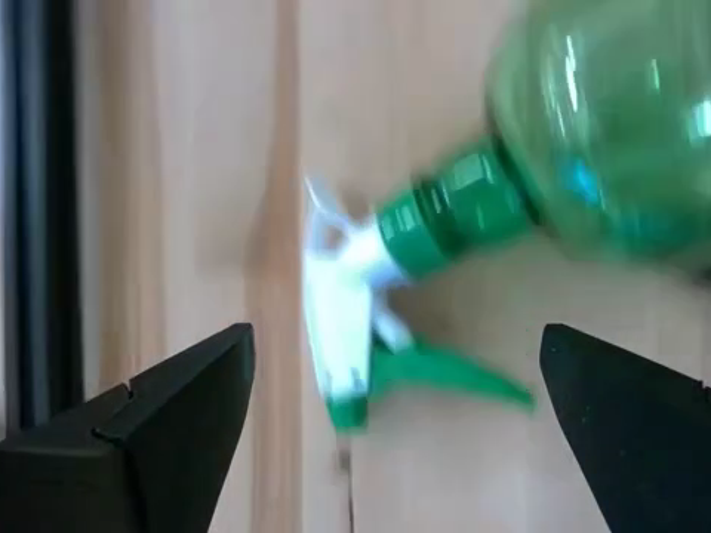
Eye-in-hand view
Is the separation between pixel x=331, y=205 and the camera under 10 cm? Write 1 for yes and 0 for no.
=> 0
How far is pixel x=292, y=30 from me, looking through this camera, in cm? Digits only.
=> 20.3
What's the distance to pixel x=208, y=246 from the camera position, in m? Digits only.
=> 0.209
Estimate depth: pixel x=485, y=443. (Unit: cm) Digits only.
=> 19.0
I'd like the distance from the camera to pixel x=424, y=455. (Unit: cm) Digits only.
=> 19.4
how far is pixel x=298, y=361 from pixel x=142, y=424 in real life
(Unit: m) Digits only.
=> 0.142
